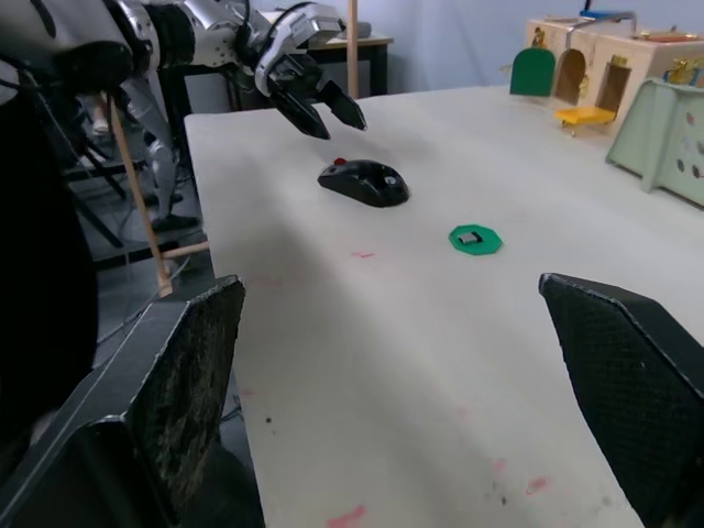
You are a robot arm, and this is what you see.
Prompt: Tell me how far into the scene the spot at pixel (186, 422) sits, measured from the camera.
Response: 7 cm

Prompt: Camera-to-spot at pixel (503, 499) range?
Response: 21 cm

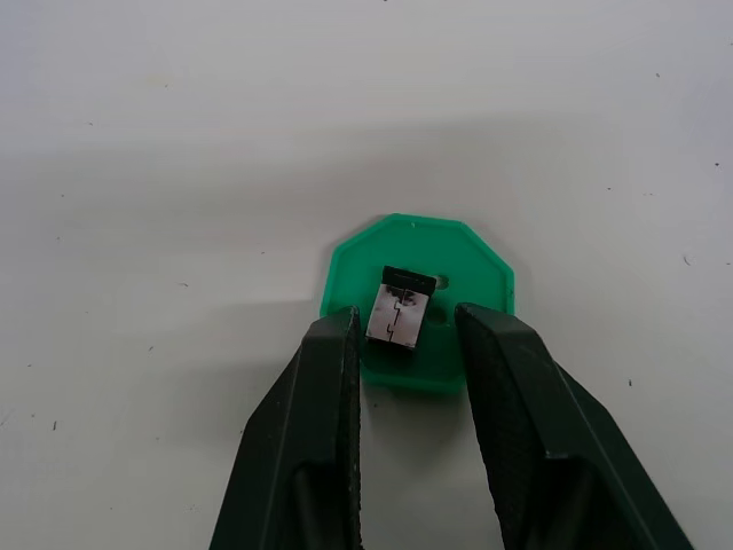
Prompt: Tell me how far into the scene the spot at pixel (455, 319) sits, measured from the camera.
Response: 10 cm

Prompt: Camera-to-spot at pixel (373, 374) range?
Response: 10 cm

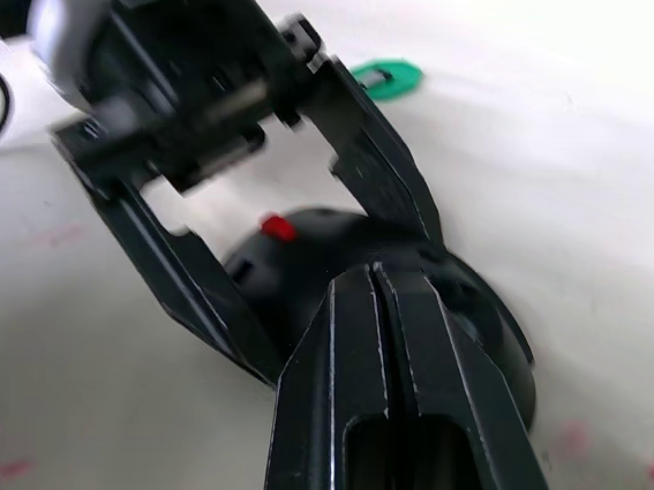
Prompt: Tell me how far into the scene the spot at pixel (355, 92) sits, measured from the camera.
Response: 14 cm

Prompt: Camera-to-spot at pixel (473, 262) range?
Response: 15 cm

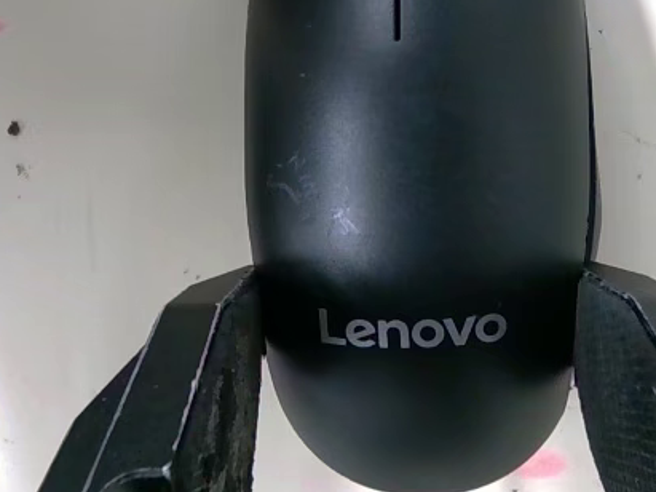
Prompt: Tell me how far into the scene the spot at pixel (385, 69) sits, measured from the camera.
Response: 9 cm

Prompt: Camera-to-spot at pixel (59, 171) range?
Response: 13 cm

